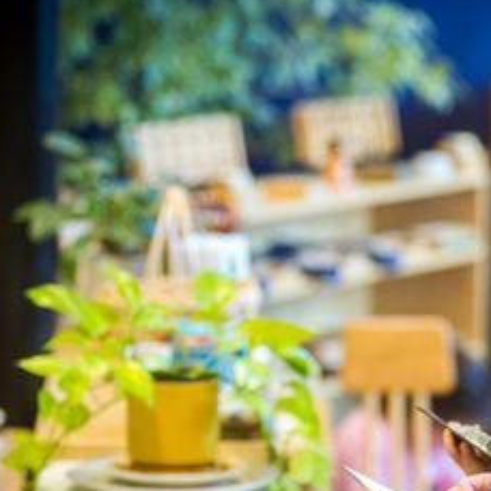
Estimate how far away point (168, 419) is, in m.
3.053
